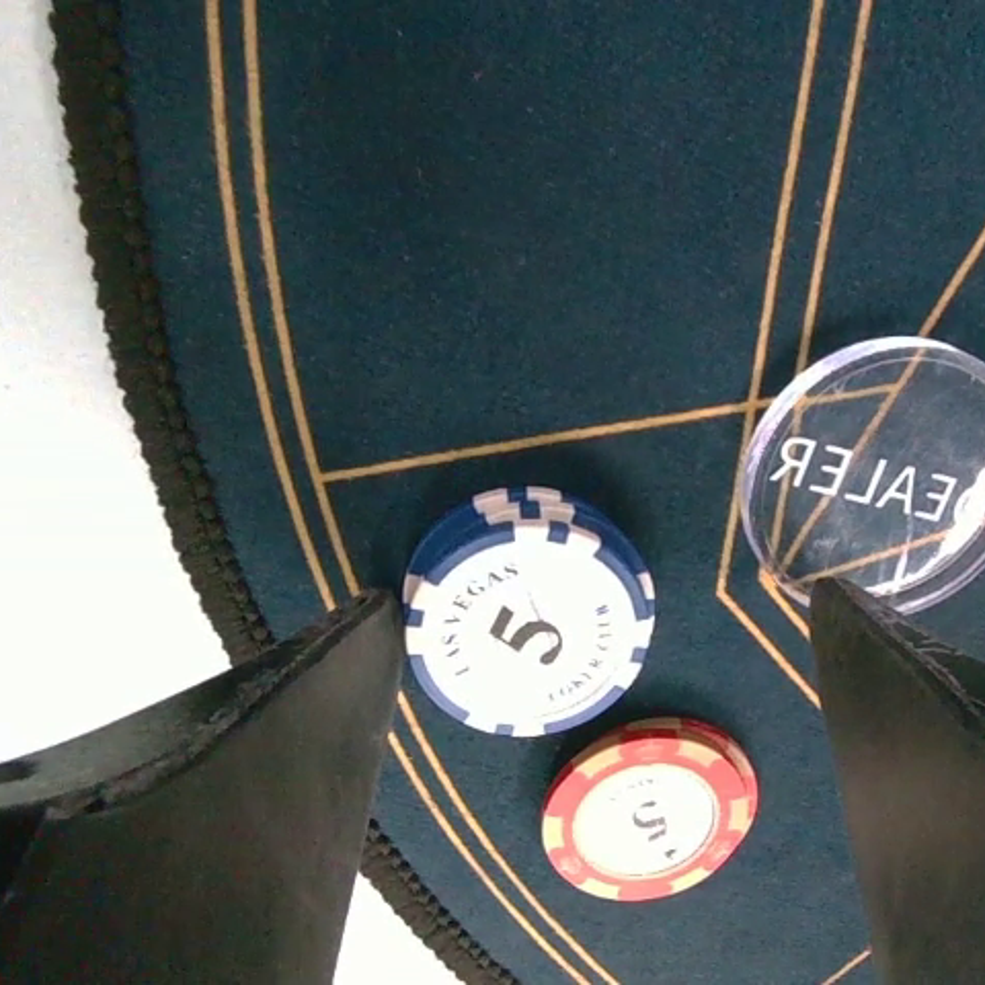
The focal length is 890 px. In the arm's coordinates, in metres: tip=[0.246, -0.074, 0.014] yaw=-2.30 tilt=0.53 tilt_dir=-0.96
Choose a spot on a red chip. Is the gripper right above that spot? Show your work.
Red chip: pixel (649, 809)
Where the gripper would land: (593, 599)
Error right in the picture: about 0.009 m
Error up in the picture: about -0.045 m
Picture right, in the arm's axes = (cos(yaw), sin(yaw)) = (cos(-2.30), sin(-2.30)) = (-0.666, -0.746)
Picture up, in the arm's axes = (-sin(yaw), cos(yaw)) = (0.746, -0.666)
Move = error right * picture right + error up * picture up = 0.009 * (-0.666, -0.746) + (-0.045) * (0.746, -0.666) = (-0.040, 0.023) m
Goal = tip + move = (0.246, -0.074) + (-0.040, 0.023) = (0.206, -0.051) m
Distance to move = sqrt((-0.040)^2 + 0.023^2) = 0.046 m
Lined up (within 0.02 m)? 0.046 >= 0.02, so no
